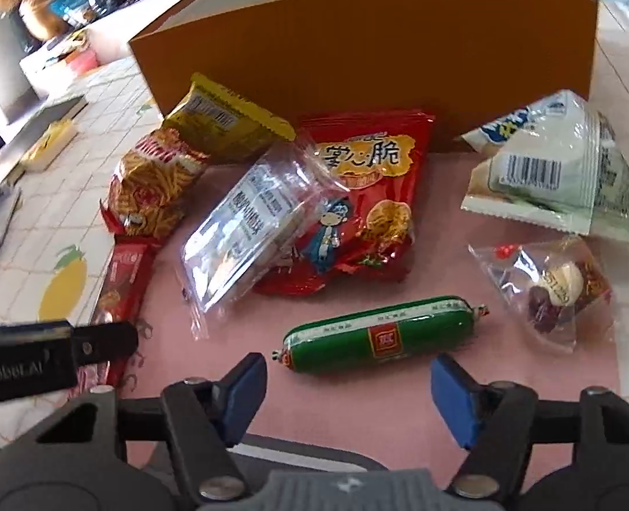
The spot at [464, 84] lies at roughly 222 millimeters from the camera.
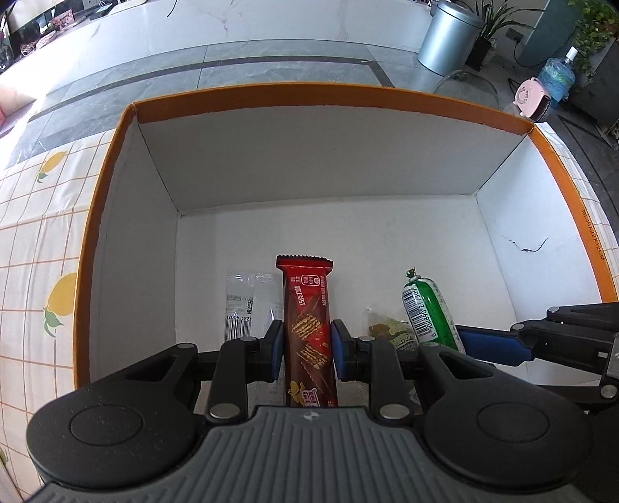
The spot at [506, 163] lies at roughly 206 millimeters from the camera.
